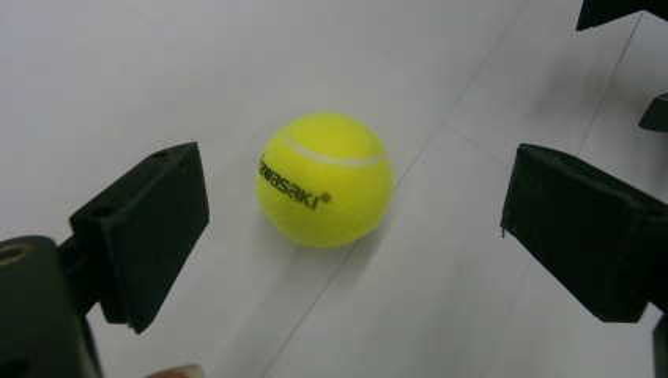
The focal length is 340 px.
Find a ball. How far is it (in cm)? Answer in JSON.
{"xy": [325, 180], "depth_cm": 14.2}
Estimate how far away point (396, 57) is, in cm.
26.4
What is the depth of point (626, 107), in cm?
27.7
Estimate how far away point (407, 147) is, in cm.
23.1
